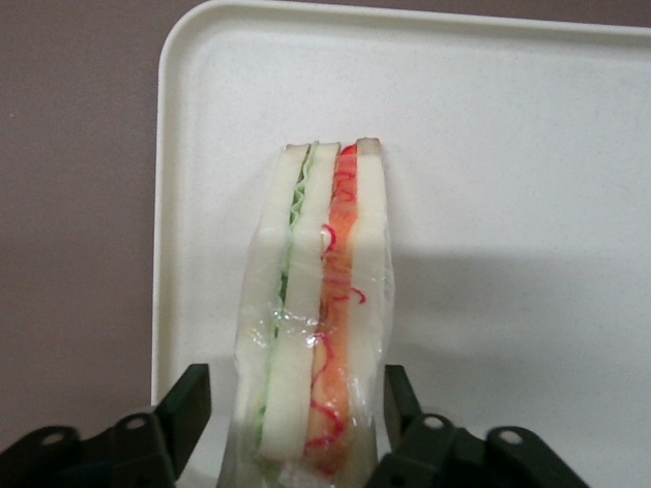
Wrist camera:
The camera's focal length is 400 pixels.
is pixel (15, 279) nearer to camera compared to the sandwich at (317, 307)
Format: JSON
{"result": false}
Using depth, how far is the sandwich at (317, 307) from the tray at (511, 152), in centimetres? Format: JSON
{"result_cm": 13.0}
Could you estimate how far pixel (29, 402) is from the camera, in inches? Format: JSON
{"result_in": 8.9}
